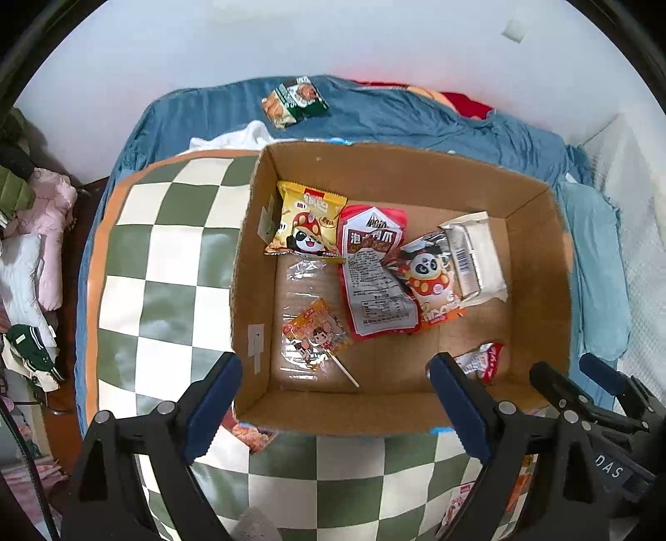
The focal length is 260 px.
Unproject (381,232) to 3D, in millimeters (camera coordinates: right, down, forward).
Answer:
(54, -59, 294)

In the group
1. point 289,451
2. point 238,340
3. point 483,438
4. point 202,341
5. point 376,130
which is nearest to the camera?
point 483,438

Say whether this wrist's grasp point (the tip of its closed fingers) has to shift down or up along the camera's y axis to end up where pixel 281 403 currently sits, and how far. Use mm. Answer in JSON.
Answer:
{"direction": "down", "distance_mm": 86}

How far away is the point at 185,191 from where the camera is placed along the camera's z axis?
297 millimetres

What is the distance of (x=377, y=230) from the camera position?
0.300 metres

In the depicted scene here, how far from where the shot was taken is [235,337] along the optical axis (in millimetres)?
186

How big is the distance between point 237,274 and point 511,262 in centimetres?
34.7

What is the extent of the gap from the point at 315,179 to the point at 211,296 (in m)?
0.182

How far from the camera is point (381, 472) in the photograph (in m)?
0.238

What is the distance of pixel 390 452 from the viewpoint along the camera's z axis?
25.1 centimetres

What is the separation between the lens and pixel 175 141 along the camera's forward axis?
1.971ft

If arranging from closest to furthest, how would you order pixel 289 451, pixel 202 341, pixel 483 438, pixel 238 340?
1. pixel 483 438
2. pixel 238 340
3. pixel 289 451
4. pixel 202 341

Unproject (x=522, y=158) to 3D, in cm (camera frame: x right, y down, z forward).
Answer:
(69.5, -46.1, 67.5)

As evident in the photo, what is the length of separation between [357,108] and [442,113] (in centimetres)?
29.9

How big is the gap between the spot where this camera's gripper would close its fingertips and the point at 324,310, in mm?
159

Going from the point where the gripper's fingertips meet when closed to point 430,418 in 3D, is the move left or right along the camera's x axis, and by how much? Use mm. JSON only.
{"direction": "right", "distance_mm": 85}

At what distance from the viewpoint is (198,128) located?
0.618m

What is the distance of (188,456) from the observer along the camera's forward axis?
5.3 centimetres

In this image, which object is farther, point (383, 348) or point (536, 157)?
point (536, 157)

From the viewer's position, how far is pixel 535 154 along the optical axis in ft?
2.185

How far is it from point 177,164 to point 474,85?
98.2cm

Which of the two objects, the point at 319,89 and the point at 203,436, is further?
the point at 319,89

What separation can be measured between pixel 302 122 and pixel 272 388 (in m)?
0.698

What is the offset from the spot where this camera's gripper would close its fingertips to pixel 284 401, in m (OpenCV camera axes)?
(-0.052, 0.086, 0.105)

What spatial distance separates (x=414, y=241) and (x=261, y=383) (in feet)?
0.741

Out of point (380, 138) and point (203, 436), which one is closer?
point (203, 436)

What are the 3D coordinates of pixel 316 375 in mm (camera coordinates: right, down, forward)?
(-21, 107, 278)
